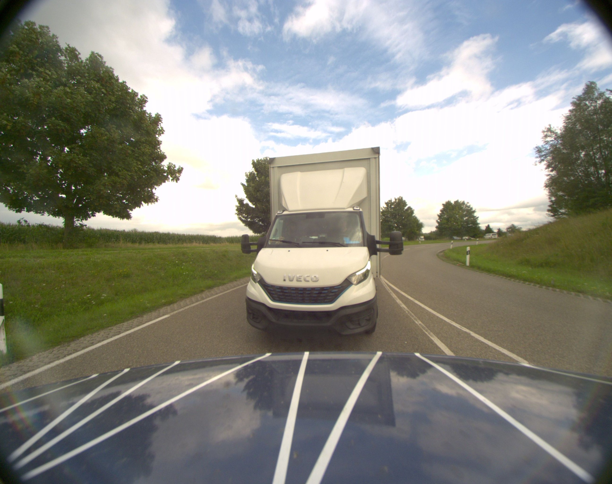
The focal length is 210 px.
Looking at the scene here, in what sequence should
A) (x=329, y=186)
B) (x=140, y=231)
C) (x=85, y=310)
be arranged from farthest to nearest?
(x=140, y=231) > (x=85, y=310) > (x=329, y=186)

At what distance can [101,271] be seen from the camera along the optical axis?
678cm

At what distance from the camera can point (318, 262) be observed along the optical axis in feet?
10.5

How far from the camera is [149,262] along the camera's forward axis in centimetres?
840

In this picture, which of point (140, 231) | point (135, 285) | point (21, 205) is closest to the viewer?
point (135, 285)

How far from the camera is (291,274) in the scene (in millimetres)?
2954

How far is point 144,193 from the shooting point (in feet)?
41.7

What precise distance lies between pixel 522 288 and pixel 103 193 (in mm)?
17529

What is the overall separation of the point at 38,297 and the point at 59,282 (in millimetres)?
510

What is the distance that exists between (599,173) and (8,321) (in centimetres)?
3142

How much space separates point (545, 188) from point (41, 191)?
110 feet

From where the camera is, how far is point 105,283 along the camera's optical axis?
256 inches

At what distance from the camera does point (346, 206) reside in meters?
4.07

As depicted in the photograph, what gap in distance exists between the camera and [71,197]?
10400mm

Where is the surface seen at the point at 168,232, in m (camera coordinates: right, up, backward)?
(-17.76, 1.46, -27.51)

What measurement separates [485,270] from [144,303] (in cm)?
1431

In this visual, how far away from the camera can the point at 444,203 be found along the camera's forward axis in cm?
5970

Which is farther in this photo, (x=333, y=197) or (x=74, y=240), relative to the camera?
(x=74, y=240)

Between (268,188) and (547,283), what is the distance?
10721mm

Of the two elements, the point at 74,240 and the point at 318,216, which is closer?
the point at 318,216

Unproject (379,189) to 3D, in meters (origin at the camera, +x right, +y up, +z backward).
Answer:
(1.54, 1.19, -4.62)

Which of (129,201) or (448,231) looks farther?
(448,231)

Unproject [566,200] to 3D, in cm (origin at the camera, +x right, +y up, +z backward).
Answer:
(2165, 365, -1795)
